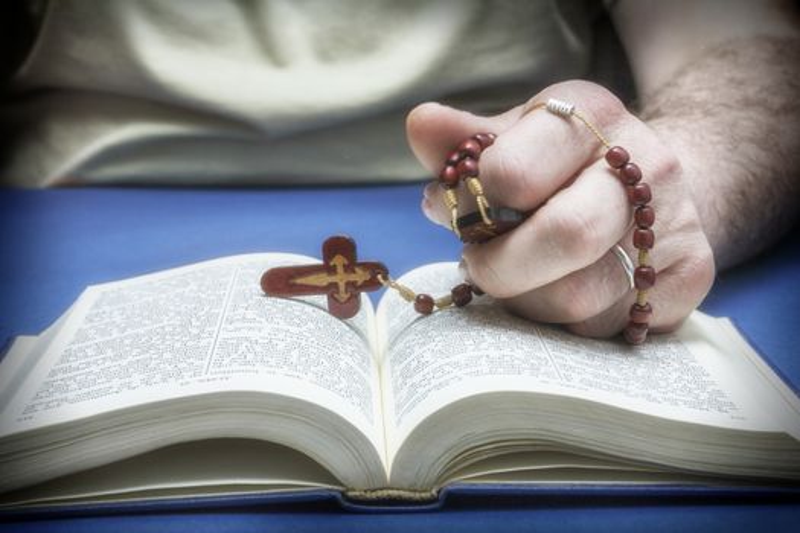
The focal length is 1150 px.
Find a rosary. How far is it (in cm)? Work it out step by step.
Position in the image: (471, 230)
Endpoints: (261, 282), (648, 203)
Size in pixels = sqrt((648 - 261)^2 + (282 - 203)^2) = 395 px
Physical size ≈ 13.9 cm
Depth = focal length * physical size / size in pixels = 1150 * 13.9 / 395 = 40.5 cm
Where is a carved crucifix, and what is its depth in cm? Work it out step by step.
Position in the image: (329, 277)
Endpoints: (261, 282), (387, 274)
Size in pixels = sqrt((387 - 261)^2 + (282 - 274)^2) = 126 px
Physical size ≈ 4.7 cm
Depth = focal length * physical size / size in pixels = 1150 * 4.7 / 126 = 42.9 cm
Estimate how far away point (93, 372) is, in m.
0.373
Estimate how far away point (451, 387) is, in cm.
35.7
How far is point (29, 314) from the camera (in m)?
0.478
